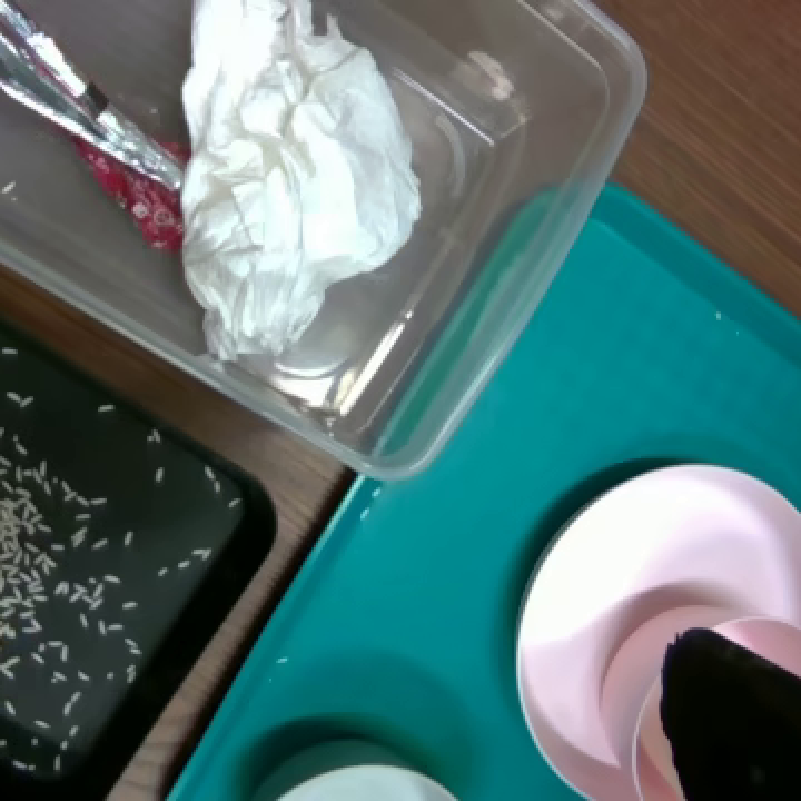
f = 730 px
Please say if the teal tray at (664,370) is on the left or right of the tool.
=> I'm going with right.
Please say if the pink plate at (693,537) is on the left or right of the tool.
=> I'm going with right.
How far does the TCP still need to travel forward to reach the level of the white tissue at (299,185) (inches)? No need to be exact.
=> 9 in from the fingertips.
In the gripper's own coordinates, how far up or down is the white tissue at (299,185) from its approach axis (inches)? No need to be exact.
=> You'd move 1 in up.
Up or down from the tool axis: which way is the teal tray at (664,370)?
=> In the gripper's frame, pointing straight at the teal tray at (664,370) requires the gripper to move down.
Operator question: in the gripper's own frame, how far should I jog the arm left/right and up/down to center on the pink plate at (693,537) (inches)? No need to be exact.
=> It's 8 in right and 6 in down in the gripper's frame.
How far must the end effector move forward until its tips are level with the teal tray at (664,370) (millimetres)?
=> The teal tray at (664,370) is 284 mm ahead.
